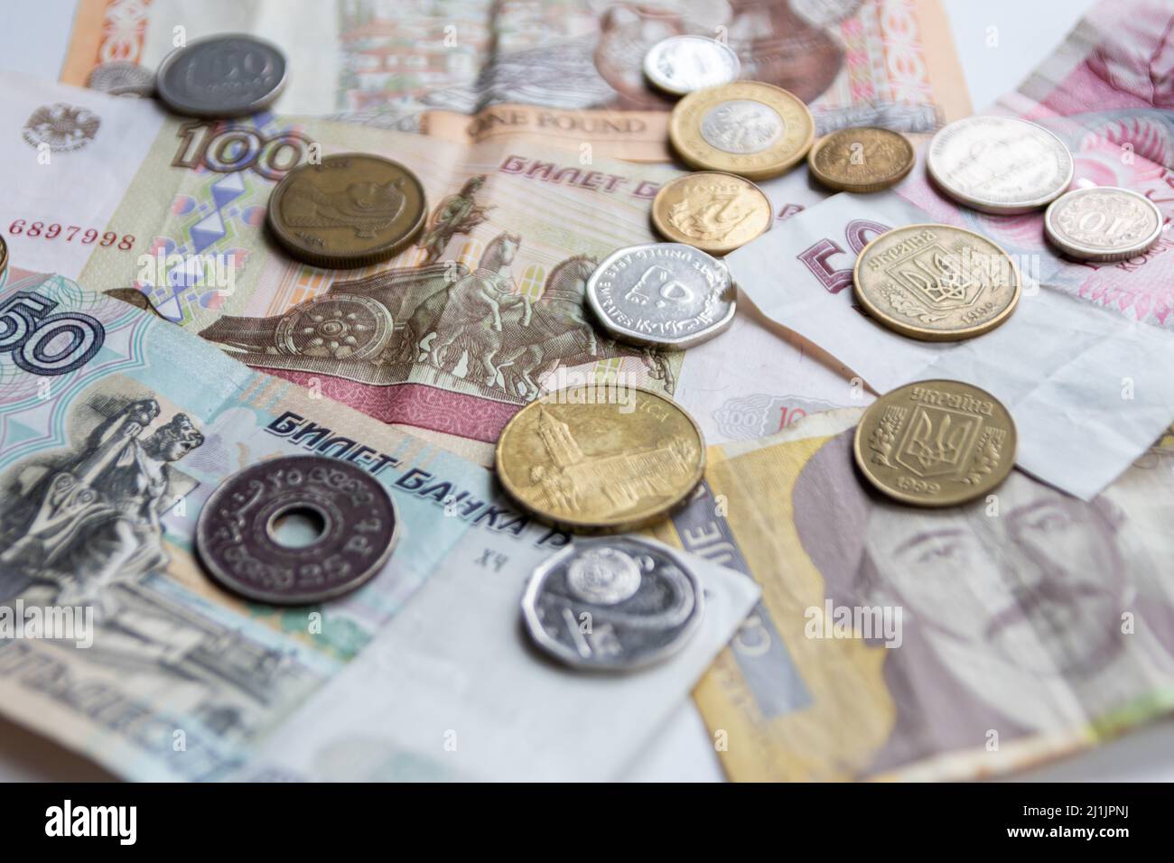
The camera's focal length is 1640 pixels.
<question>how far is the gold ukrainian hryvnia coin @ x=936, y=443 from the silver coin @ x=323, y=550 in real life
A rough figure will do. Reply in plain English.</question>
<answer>In the real scene, the silver coin @ x=323, y=550 and the gold ukrainian hryvnia coin @ x=936, y=443 are separated by 3 inches, point to point.</answer>
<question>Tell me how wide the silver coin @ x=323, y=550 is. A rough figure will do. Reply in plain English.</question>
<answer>The true width of the silver coin @ x=323, y=550 is 1 inch.</answer>
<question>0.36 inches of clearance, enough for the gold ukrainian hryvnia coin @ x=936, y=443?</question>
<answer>no</answer>
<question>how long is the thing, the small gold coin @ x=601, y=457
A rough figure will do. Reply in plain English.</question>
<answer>The longest side of the small gold coin @ x=601, y=457 is approximately 1 inch.</answer>
